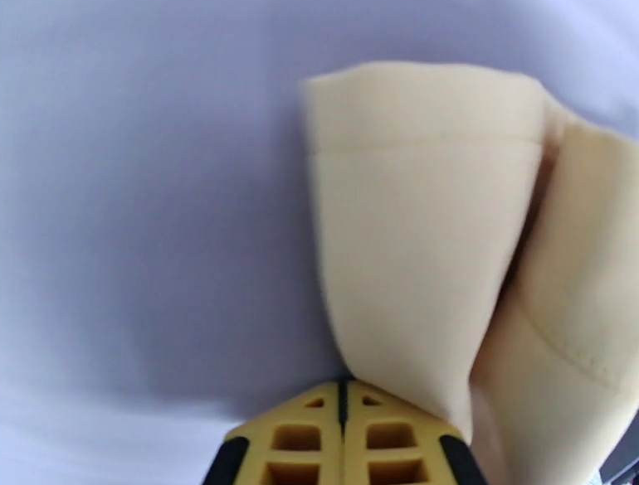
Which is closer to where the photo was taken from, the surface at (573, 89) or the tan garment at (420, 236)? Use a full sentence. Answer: The surface at (573, 89) and the tan garment at (420, 236) differ in depth, and the closer of them is the tan garment at (420, 236).
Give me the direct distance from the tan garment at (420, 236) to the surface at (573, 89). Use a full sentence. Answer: Measured in 3D, the distance from the tan garment at (420, 236) to the surface at (573, 89) is 9.0 cm.
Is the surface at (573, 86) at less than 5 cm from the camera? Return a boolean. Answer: false
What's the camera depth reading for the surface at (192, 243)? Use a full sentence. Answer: The scene depth at the surface at (192, 243) is 6.7 cm.
